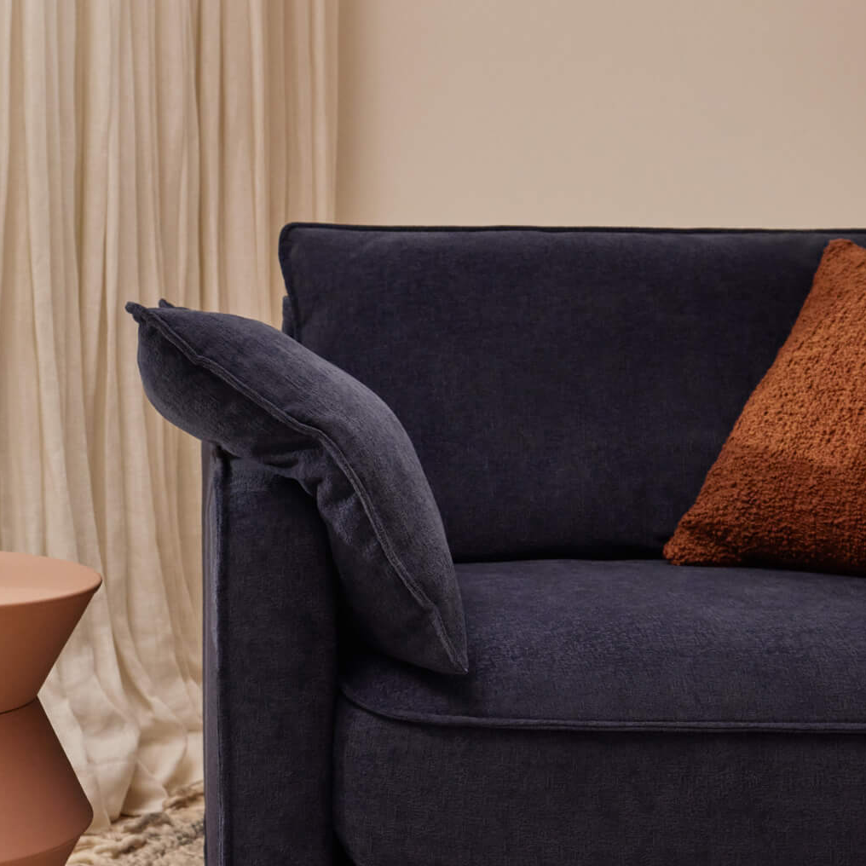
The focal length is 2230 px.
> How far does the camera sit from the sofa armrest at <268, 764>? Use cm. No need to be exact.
210 cm.
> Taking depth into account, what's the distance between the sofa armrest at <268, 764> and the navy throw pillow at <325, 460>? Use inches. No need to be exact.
12 in.
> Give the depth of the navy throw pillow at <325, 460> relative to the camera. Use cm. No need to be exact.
205 cm.
